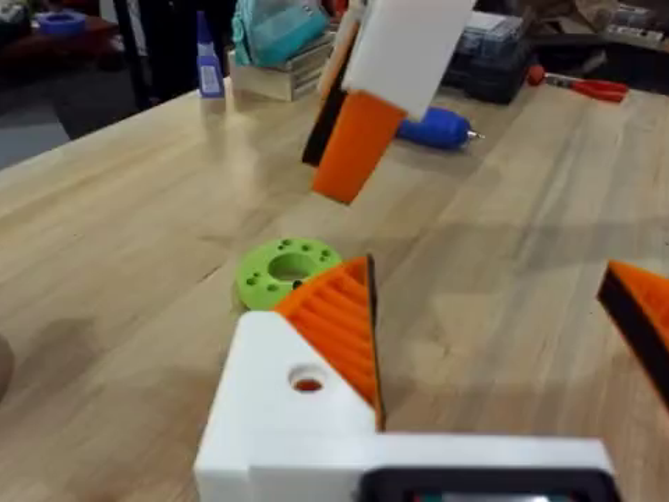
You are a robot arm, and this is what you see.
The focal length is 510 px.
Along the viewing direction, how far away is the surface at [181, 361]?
From the viewpoint of this photo, the surface at [181, 361] is 37.1 cm away.
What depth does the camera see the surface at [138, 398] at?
The surface at [138, 398] is at a depth of 34.6 cm.
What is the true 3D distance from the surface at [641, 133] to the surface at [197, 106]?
A straight line from the surface at [641, 133] to the surface at [197, 106] would be 63.9 cm long.
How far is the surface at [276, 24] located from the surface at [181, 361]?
The actual distance between the surface at [276, 24] and the surface at [181, 361] is close to 53.8 cm.
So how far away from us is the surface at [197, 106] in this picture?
The surface at [197, 106] appears at a camera distance of 74.7 cm.
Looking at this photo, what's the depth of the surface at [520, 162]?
The picture puts the surface at [520, 162] at a depth of 62.3 cm.
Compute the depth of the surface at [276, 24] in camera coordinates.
From the lens, the surface at [276, 24] is about 73.0 cm away.
